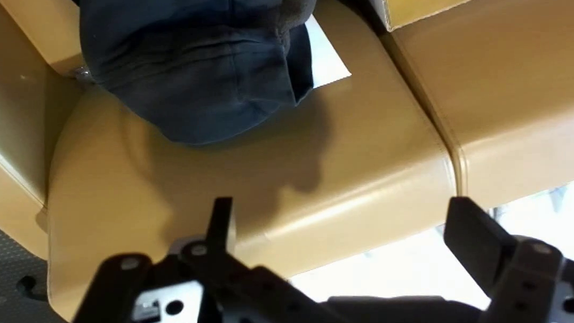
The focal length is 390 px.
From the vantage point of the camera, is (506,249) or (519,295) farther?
(506,249)

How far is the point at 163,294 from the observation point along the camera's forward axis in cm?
10.9

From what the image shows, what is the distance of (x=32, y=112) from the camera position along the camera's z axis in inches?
25.31

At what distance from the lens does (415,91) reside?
0.539m

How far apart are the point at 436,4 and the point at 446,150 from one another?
0.667 feet

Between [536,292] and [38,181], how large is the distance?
67.3 centimetres

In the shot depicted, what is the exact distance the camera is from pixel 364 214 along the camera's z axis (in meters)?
0.513

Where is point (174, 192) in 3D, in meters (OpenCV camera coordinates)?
(-0.156, 0.044, 0.533)

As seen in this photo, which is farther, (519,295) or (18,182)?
(18,182)

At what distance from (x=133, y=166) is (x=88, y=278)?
165mm

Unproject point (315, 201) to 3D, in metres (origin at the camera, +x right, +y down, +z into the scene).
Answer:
(0.035, 0.051, 0.498)

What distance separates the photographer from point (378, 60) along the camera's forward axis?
56.5 centimetres

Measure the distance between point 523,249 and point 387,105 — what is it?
1.394ft

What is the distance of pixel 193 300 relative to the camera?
0.373ft

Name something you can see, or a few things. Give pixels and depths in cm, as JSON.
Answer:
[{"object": "white card", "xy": [326, 56], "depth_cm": 55.2}]

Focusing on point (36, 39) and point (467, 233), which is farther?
point (36, 39)

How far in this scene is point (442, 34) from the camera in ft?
1.824

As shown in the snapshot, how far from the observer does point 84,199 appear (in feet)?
1.862
